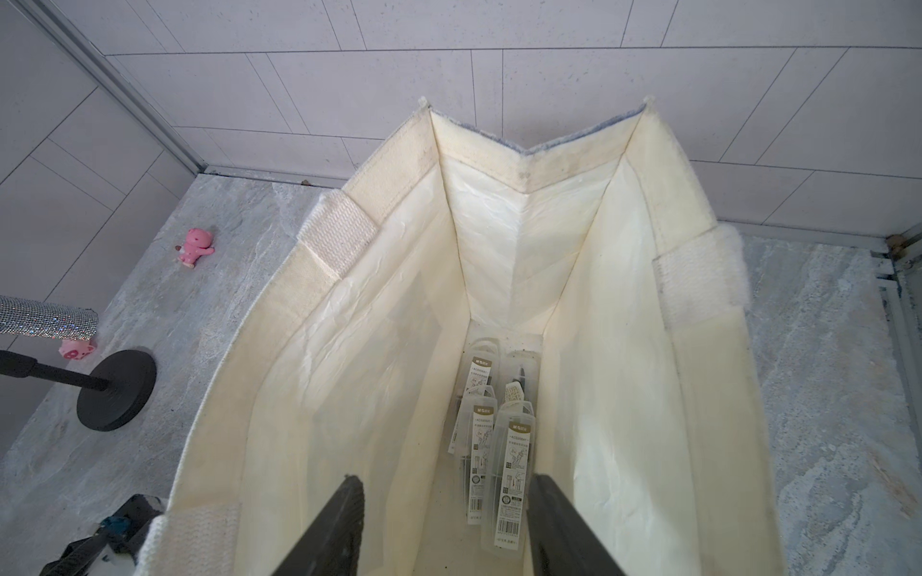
Q1. Tool frame: the canvas bag near 568,241's up/down offset from the tool axis (mm)? Format: JSON Use signs: + is up.
A1. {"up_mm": 14}

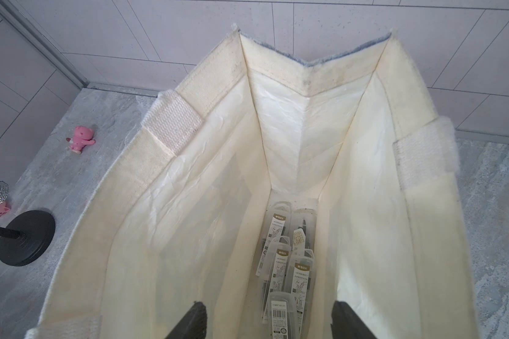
Q2. Tool frame: the canvas bag near 330,131's up/down offset from the tool axis (mm)? Format: JSON Count up as positive.
A2. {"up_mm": 42}

